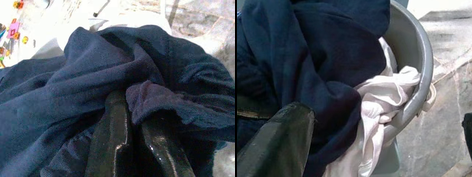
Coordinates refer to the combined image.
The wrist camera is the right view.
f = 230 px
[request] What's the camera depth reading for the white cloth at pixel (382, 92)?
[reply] Approx. 10.5 in
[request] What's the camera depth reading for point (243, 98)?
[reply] Approx. 8.1 in
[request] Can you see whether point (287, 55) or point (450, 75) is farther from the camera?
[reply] Point (450, 75)
